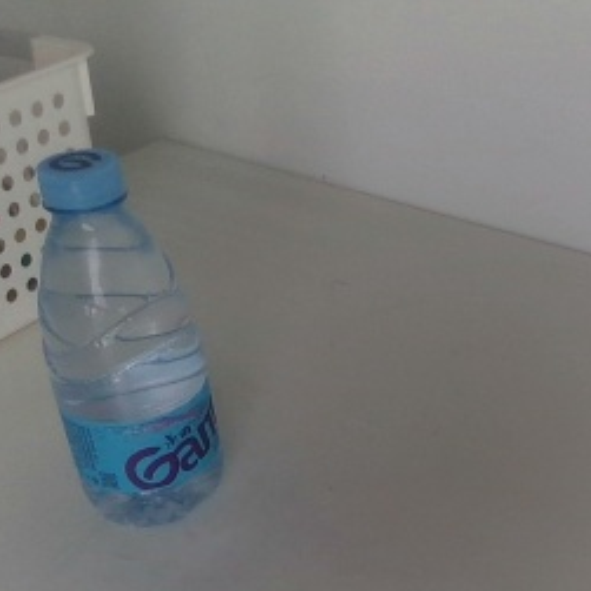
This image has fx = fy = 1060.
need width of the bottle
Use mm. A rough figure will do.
Approximately 60 mm.

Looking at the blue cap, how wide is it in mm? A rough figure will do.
Approximately 30 mm.

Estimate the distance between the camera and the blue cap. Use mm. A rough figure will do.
Approximately 396 mm.

